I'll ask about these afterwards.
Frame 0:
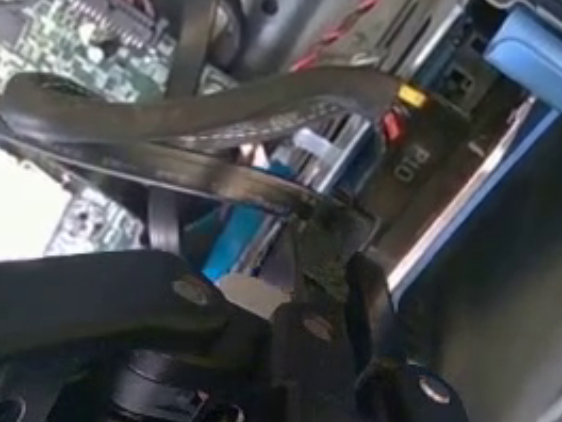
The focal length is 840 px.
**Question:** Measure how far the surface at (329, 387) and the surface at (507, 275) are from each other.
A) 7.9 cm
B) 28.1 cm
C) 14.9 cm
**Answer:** C

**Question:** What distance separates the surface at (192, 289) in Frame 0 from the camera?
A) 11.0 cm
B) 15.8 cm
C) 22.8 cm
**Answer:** A

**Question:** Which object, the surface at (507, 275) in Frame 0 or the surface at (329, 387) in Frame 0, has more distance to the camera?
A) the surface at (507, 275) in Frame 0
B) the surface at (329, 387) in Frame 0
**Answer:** A

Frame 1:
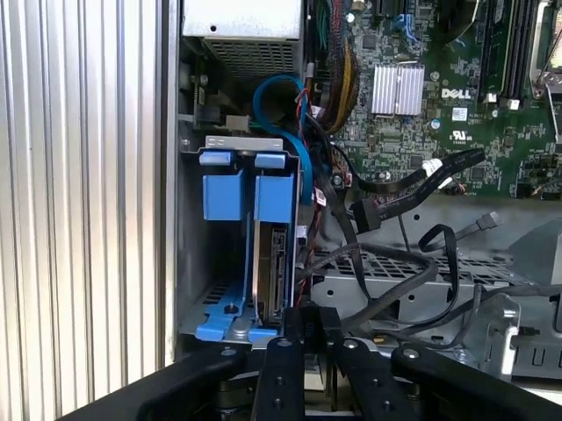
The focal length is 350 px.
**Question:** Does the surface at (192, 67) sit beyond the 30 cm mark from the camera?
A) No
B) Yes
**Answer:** A

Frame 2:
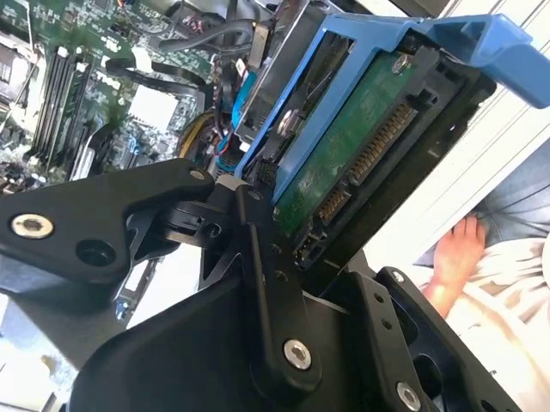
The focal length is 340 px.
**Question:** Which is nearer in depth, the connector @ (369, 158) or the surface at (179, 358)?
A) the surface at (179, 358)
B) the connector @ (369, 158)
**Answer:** A

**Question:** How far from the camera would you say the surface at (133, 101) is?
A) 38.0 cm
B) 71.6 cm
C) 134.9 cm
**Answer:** A

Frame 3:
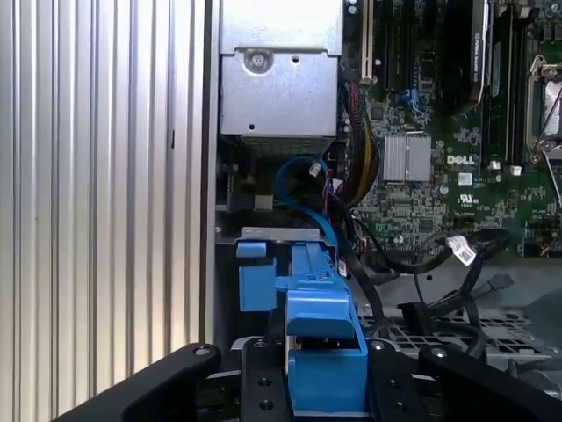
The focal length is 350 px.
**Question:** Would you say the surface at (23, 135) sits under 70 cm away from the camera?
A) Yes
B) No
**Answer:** A

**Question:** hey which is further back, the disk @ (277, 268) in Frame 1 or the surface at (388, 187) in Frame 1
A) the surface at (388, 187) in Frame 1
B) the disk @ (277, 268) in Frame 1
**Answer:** A

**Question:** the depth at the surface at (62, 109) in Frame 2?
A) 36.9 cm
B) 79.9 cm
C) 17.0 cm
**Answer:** A

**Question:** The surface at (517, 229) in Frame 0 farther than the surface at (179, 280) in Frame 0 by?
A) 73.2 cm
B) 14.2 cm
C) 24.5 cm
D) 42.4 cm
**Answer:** B

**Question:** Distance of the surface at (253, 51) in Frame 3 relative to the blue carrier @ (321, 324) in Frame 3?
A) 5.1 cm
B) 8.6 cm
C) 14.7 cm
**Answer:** C

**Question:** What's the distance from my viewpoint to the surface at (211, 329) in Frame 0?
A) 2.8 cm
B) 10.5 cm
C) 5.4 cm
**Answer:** B

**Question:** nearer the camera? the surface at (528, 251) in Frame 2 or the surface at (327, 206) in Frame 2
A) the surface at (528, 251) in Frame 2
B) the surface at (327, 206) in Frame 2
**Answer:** B

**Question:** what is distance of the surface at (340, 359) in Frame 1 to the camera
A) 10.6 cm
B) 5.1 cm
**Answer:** A

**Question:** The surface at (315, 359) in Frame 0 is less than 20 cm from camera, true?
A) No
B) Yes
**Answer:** B

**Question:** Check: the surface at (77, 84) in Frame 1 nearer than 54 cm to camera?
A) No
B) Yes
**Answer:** B

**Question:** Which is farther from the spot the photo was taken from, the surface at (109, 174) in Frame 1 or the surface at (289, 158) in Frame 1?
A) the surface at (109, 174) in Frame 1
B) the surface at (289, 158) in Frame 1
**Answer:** A

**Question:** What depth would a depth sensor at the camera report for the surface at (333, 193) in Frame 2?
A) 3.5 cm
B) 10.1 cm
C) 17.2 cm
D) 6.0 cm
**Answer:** B

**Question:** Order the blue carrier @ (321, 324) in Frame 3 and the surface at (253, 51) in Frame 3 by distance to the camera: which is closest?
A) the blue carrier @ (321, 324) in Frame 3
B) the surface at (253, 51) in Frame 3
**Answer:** A

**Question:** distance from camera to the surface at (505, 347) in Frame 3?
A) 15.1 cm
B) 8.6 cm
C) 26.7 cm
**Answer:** C

